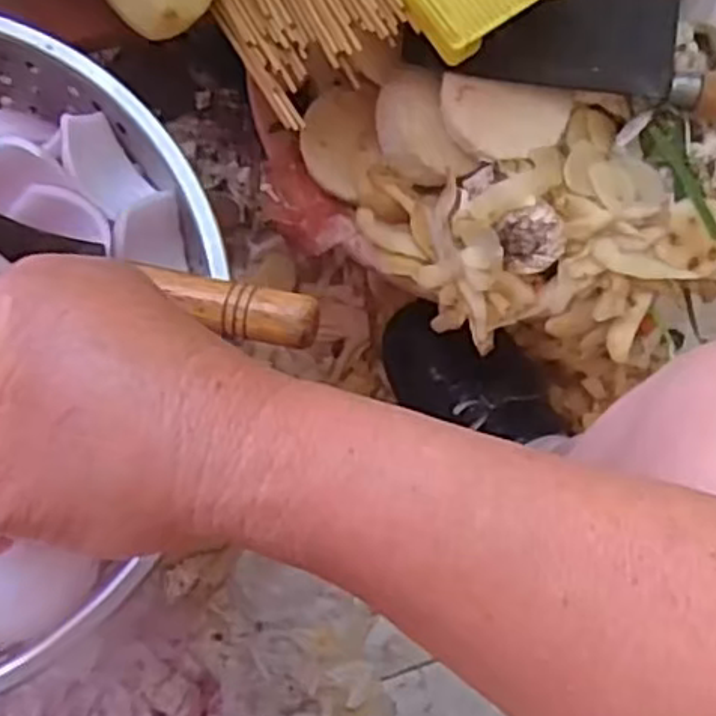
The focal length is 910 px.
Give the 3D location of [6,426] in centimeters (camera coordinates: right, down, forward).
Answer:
(-8.5, 1.7, 22.1)

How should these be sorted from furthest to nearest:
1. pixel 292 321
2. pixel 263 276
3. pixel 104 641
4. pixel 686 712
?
pixel 263 276
pixel 104 641
pixel 292 321
pixel 686 712

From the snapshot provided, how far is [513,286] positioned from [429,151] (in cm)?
10.3

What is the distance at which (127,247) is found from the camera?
1.428 ft

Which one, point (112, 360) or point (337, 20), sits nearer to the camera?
point (112, 360)

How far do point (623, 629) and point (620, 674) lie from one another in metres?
0.01

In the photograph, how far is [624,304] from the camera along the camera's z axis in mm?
589

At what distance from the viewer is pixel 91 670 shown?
706 millimetres

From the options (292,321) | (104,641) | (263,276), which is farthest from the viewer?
(263,276)

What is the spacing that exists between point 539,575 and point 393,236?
1.325 feet

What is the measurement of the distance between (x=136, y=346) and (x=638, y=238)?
1.446 feet

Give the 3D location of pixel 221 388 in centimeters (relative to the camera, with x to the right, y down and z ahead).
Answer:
(-3.4, 0.8, 22.5)

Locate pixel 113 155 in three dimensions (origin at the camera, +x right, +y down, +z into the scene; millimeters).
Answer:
(-125, -103, 456)

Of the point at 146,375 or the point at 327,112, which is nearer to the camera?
the point at 146,375

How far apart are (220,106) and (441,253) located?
32.8 cm

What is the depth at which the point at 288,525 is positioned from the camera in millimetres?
219

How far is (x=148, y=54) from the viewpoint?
81.1cm

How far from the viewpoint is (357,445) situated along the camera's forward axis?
219mm

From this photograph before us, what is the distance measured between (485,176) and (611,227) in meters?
0.09

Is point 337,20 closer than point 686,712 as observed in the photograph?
No

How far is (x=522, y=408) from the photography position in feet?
2.22

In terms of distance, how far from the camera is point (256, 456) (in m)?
0.22

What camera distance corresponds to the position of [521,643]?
21.7 cm
